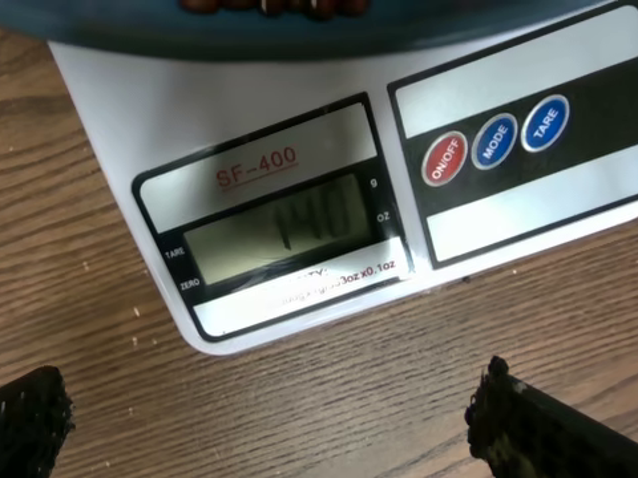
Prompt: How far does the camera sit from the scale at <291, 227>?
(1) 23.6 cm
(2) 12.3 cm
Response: (2)

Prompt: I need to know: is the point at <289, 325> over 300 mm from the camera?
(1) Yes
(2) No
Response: (2)

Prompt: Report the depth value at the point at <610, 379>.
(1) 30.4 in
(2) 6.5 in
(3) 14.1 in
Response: (2)

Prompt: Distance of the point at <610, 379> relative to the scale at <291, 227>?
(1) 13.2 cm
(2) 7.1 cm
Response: (1)

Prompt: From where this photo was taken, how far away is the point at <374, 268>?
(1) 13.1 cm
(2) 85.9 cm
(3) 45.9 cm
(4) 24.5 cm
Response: (1)

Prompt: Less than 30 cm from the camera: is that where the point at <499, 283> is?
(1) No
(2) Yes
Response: (2)

